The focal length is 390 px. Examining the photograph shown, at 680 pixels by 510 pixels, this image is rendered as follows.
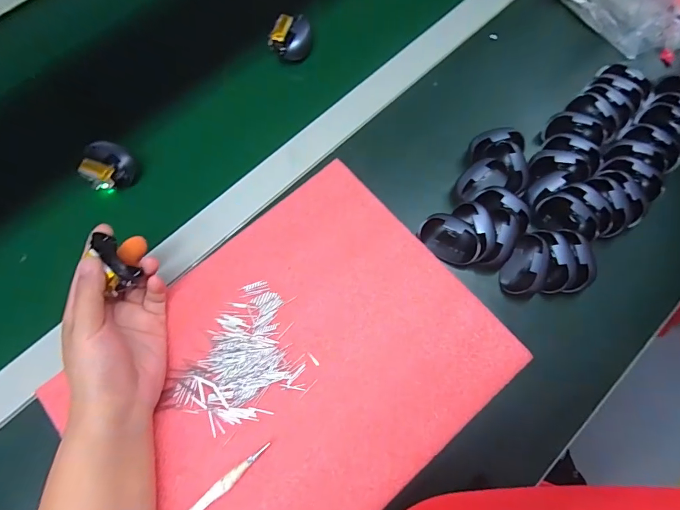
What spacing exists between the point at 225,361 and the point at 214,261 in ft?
0.314

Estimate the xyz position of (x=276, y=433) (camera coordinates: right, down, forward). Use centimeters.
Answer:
(-5.3, 14.9, 32.2)

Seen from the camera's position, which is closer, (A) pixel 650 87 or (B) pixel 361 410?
(B) pixel 361 410

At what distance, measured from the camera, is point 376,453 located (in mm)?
317

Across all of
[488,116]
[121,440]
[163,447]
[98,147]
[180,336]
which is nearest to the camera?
[121,440]

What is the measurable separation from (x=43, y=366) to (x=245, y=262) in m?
0.203

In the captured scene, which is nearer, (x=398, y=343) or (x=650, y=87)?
(x=398, y=343)

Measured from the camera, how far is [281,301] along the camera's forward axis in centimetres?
35.8

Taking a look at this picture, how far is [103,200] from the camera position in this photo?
0.430m

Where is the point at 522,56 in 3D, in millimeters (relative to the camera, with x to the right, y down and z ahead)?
(216, -234, 463)

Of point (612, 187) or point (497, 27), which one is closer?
point (612, 187)

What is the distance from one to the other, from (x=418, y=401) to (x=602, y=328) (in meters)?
0.185

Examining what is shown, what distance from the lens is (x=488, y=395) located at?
0.329 meters

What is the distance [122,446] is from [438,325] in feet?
0.872

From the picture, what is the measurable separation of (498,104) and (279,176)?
0.851 ft

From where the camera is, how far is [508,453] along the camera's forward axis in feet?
1.044

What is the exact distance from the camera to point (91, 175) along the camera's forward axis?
40.0 centimetres

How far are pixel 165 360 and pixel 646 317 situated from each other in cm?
43.6

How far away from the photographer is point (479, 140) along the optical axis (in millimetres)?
397

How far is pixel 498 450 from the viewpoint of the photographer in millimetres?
319

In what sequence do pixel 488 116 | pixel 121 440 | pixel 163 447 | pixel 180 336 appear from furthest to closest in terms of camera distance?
pixel 488 116, pixel 180 336, pixel 163 447, pixel 121 440

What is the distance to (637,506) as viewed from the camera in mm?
177

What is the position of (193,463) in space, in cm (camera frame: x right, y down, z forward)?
(-12.0, 17.1, 31.5)
